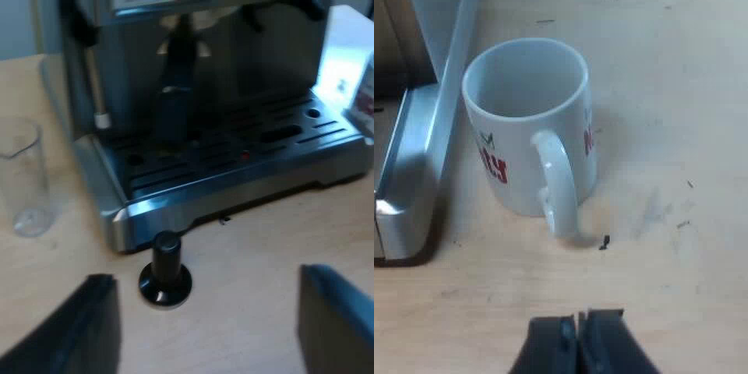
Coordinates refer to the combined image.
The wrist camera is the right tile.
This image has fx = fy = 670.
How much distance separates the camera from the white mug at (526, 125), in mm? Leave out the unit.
411
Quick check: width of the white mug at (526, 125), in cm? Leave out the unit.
7.8
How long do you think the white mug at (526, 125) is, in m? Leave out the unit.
0.121
